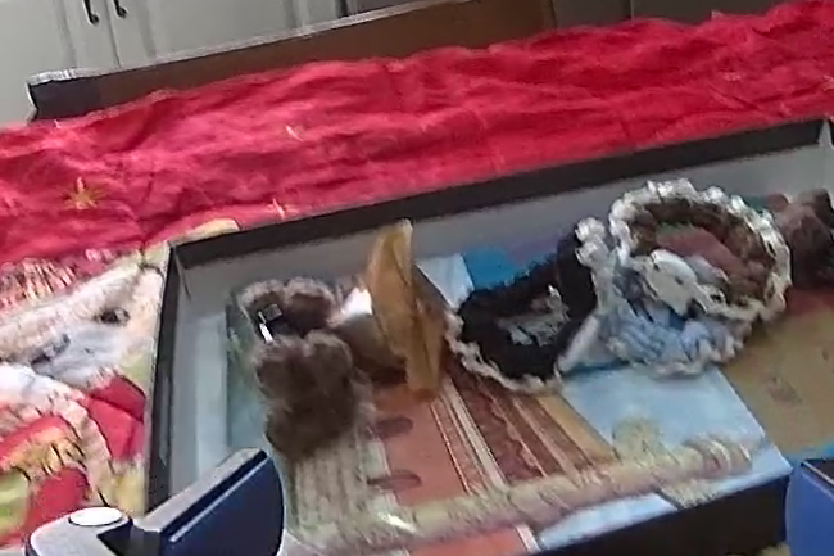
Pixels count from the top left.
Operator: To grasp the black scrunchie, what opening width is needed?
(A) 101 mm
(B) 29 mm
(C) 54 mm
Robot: C
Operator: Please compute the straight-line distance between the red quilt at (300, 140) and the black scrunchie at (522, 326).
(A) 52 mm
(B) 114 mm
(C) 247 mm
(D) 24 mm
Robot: C
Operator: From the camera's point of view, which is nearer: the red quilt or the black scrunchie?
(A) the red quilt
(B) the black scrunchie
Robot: B
